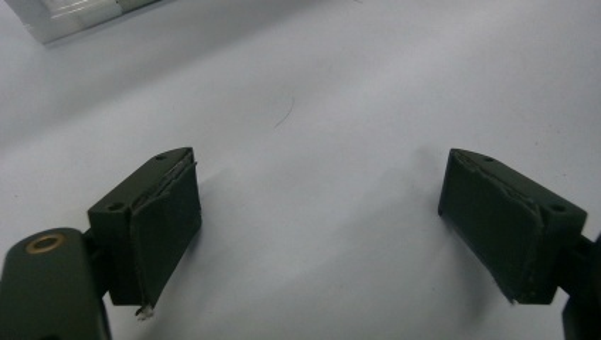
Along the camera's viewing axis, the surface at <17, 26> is 136mm out.
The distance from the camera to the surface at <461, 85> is 127mm.
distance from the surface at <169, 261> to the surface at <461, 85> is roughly 126mm
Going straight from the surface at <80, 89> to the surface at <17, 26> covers 50mm.
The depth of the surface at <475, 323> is 89mm.
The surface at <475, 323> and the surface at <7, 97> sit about 184mm from each other.
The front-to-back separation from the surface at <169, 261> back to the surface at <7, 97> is 48mm.
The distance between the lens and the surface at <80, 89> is 122mm.
